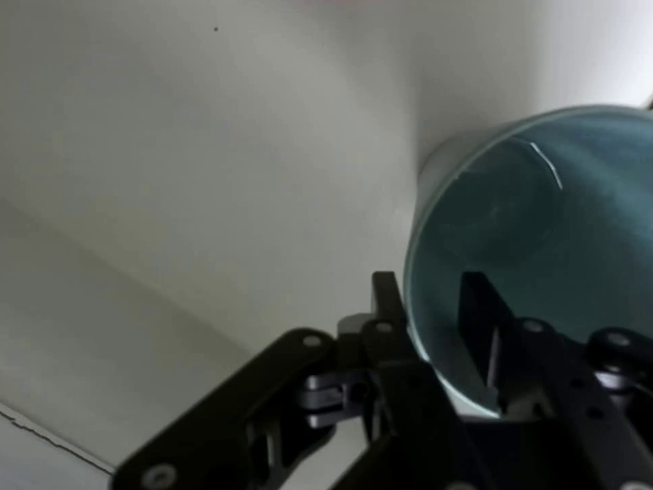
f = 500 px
(1) Check which of the spot at <579, 224> and the tapered pale blue-green cup near <634, 238> is farther from the camera. Answer in JSON.
Solution: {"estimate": "spot at <579, 224>"}
(2) Is the spot at <93, 375> less than 3.9 inches from the camera? Answer in JSON.
Solution: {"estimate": false}
(3) Depth to the spot at <271, 370>, please. In inches, please. Answer in JSON.
Solution: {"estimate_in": 4.3}
(4) From the spot at <86, 252>, how far is the tapered pale blue-green cup near <634, 238> in inches? Answer in JSON.
Solution: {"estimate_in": 10.0}
(5) How far is the spot at <579, 224> from the spot at <155, 173> in inches? Answer in JSON.
Solution: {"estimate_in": 7.8}
(6) What is the depth value of the spot at <86, 252> in inches? Answer in JSON.
Solution: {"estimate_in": 10.6}
